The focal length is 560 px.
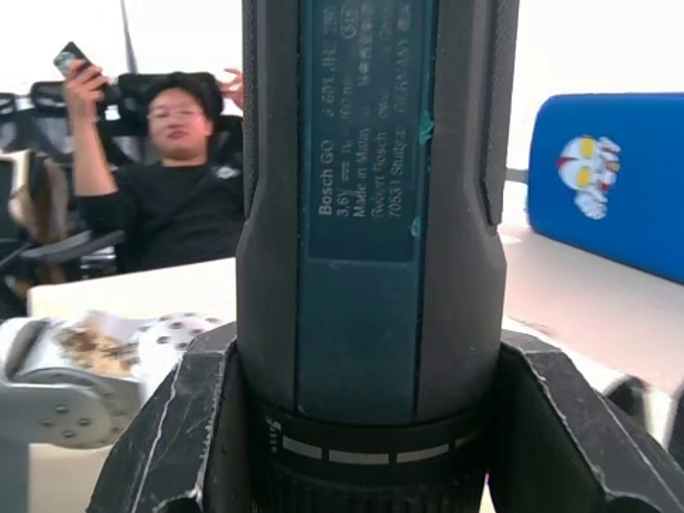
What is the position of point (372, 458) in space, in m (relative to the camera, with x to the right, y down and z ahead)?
(0.004, 0.026, 0.069)

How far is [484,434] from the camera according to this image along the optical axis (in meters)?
0.076

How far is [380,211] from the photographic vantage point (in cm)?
6.3

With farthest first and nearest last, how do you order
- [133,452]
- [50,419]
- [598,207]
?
[598,207]
[50,419]
[133,452]

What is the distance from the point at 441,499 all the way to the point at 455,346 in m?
0.022

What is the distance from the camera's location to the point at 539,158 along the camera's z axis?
2.525 feet

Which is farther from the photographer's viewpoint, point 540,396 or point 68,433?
point 68,433

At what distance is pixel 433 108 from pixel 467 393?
0.117ft

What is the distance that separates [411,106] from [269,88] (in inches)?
0.66

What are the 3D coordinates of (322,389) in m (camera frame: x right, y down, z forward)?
(-0.002, 0.016, 0.068)

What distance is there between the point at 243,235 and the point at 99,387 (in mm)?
205

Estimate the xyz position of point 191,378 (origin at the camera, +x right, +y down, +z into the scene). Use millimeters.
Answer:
(-19, 15, 69)

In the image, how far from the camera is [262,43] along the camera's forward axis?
65 mm

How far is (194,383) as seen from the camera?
0.068m

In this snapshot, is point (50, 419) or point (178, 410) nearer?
point (178, 410)

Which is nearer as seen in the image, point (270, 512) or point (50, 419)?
point (270, 512)

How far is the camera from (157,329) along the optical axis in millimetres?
260

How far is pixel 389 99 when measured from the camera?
62mm

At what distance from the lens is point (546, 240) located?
0.757 metres

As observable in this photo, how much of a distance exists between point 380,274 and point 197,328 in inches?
8.33

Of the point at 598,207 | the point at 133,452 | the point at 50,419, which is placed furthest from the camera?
the point at 598,207

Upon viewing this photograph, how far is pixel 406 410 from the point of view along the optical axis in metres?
0.068

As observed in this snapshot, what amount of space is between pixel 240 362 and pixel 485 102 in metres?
0.046
